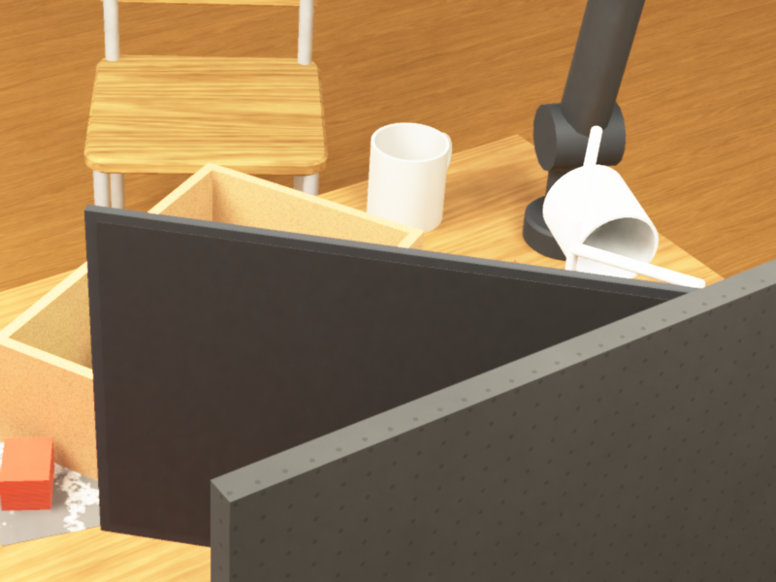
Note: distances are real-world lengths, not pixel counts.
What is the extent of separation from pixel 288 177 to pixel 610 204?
2339 millimetres

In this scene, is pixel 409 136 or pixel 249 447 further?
pixel 409 136

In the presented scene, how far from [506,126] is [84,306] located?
258.5cm

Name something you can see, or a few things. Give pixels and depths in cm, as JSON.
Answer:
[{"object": "block", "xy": [27, 473], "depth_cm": 151.2}]

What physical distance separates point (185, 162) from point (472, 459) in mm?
2110

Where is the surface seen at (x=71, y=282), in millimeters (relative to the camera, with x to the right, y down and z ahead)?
(-306, -8, 1616)

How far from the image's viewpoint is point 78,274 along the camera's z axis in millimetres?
1627

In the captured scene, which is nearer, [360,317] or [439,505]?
[439,505]

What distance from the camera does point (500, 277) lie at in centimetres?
119.4

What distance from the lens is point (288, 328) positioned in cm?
124.8

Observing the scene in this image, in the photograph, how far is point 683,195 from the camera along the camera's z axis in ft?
12.817

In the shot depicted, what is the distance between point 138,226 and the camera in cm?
121.8

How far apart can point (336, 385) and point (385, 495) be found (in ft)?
1.142

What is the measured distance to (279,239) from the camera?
1205 mm

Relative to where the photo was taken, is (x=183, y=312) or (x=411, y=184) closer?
(x=183, y=312)

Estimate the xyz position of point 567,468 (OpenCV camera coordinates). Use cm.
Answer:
(11.0, 10.8, 102.0)

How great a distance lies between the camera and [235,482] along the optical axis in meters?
0.867

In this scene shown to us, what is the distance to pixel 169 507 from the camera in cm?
136.9
